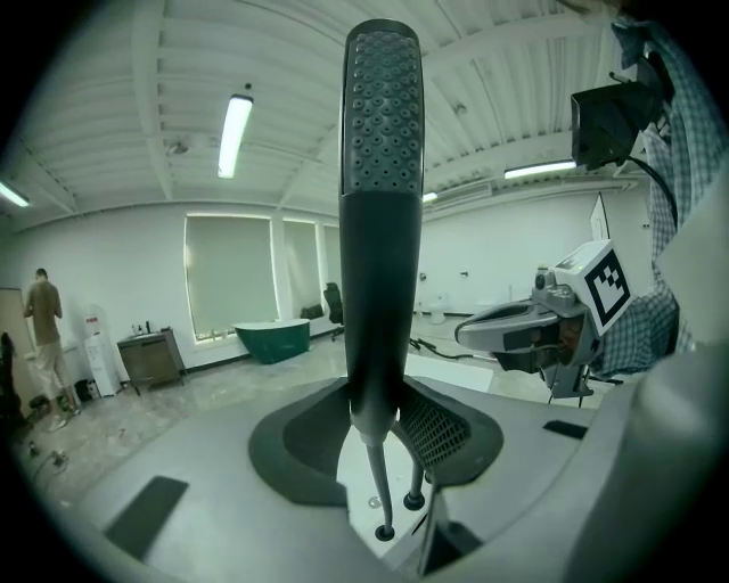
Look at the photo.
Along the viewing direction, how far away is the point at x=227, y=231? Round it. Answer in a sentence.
It's about 2.6 m away.
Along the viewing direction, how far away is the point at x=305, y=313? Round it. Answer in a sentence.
It's about 3.6 m away.
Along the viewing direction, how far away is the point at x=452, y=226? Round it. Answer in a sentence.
It's about 3.9 m away.
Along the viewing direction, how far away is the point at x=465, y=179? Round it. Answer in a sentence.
It's about 2.8 m away.
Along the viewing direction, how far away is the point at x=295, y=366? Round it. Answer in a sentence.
It's about 2.4 m away.
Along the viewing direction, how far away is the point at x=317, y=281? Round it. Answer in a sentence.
It's about 3.9 m away.
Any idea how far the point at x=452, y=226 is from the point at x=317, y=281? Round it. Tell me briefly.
approx 3.5 m
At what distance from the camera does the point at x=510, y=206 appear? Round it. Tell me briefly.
Estimated at 2.9 m.
